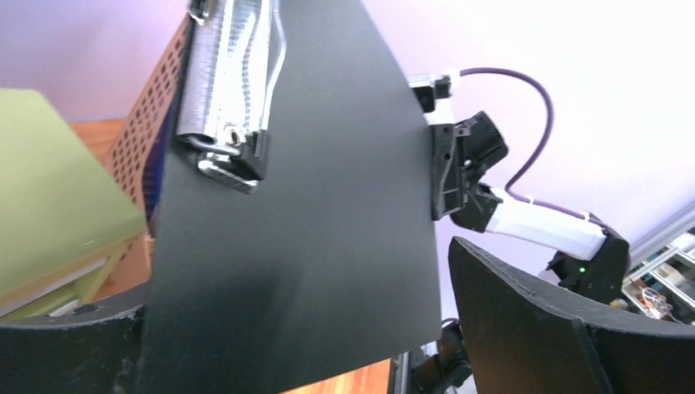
I need to know which is nearer the camera, the spot at (593, 183) or the spot at (379, 155).
the spot at (379, 155)
need distance the spot at (100, 202) to the spot at (593, 183)
A rough figure will do.
930 millimetres
Say the depth of the spot at (100, 202). A rough figure will do.
271 millimetres
How much deeper does the spot at (556, 93) sit in the image than the spot at (50, 83)? A rough figure will do.
284 millimetres
Give me the depth of the spot at (496, 104). A rough figure will do.
812 millimetres
depth from camera for the spot at (386, 58)
A rough figure will do.
258 millimetres
What's the length of the vector from the spot at (379, 155) to the spot at (50, 83)? A rough figure will do.
538 millimetres
